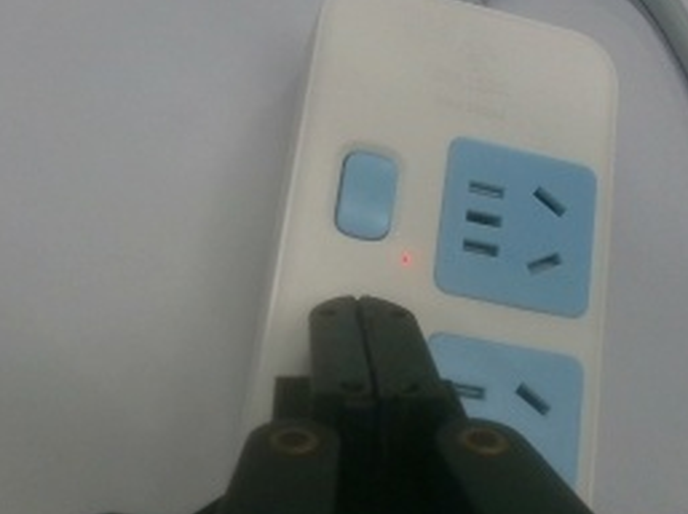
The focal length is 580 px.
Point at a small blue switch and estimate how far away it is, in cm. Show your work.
Position in the image: (365, 196)
Edges: (360, 236), (374, 154)
Apparent span = sqrt((374 - 360)^2 + (236 - 154)^2) = 83 px
True span ≈ 1.8 cm
Distance from the camera = focal length * true span / apparent span = 580 * 1.8 / 83 = 12.6 cm
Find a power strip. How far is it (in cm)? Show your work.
Position in the image: (448, 210)
Edges: (286, 204), (607, 263)
Apparent span = sqrt((607 - 286)^2 + (263 - 204)^2) = 326 px
True span ≈ 7.0 cm
Distance from the camera = focal length * true span / apparent span = 580 * 7.0 / 326 = 12.5 cm
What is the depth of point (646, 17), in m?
0.175
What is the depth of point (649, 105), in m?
0.170
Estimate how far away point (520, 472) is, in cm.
6.5
